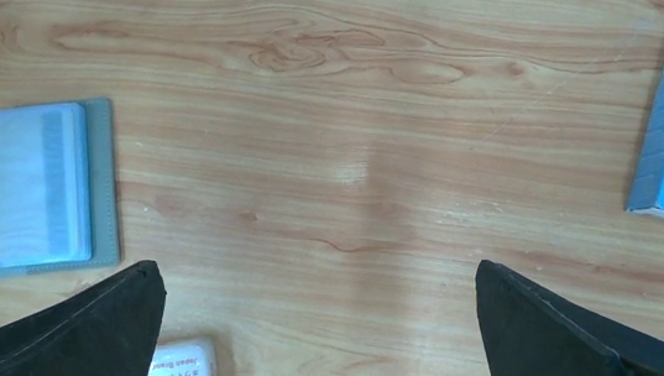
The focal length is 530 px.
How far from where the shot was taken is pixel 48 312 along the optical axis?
3.96 inches

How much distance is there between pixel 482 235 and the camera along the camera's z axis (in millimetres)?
315

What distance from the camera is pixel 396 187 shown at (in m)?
0.32

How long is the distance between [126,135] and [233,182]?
7.3cm

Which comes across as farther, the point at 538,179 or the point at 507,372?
the point at 538,179

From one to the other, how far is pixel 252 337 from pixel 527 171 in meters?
0.19

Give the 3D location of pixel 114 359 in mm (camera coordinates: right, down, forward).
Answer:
(-48, 37, 113)

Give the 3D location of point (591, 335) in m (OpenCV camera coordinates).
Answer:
(0.044, 0.025, 0.090)

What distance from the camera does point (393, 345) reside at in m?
0.31

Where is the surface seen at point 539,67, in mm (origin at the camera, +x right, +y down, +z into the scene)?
(125, -73, 326)

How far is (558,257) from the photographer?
31.3cm

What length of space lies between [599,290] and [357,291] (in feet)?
0.46

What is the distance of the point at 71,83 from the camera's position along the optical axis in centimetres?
33.0

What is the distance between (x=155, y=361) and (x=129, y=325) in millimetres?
177

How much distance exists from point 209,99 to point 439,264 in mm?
171

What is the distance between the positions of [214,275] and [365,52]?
0.16m

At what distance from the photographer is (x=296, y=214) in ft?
1.04

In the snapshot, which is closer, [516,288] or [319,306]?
[516,288]

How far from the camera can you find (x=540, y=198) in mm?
317

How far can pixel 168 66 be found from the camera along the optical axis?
1.082 feet
